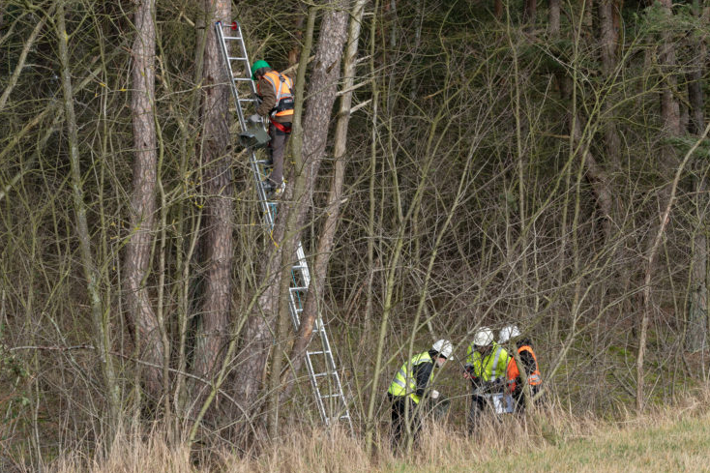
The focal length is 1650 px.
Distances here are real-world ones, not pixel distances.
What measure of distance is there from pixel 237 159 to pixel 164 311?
5.60 feet

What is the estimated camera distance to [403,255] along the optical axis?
18.0 meters

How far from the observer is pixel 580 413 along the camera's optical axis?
19174 millimetres

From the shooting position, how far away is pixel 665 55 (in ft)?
85.7

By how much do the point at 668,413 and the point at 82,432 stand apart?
6.10 metres

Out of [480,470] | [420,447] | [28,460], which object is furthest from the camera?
[28,460]

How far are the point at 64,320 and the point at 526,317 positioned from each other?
644 cm

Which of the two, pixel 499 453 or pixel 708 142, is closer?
pixel 499 453

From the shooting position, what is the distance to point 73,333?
17504 millimetres

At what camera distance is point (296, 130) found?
46.6ft

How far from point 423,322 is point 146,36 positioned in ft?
13.1

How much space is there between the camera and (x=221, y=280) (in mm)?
16917

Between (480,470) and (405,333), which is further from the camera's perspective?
(405,333)

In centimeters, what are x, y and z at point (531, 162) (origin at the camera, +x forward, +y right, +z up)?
(2370, 254, 107)

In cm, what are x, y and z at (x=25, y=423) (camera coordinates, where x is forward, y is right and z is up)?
(1767, -354, -201)

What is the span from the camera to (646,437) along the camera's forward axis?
14635 millimetres

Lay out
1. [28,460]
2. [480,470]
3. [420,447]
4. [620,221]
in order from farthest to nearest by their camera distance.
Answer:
[620,221]
[28,460]
[420,447]
[480,470]

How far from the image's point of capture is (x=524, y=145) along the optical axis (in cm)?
2573

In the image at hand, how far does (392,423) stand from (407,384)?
1100 millimetres

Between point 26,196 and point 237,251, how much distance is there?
149 inches

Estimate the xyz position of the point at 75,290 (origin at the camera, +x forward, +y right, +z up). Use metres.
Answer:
(20.61, -3.50, -0.68)

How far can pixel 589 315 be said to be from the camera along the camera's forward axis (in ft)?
72.2
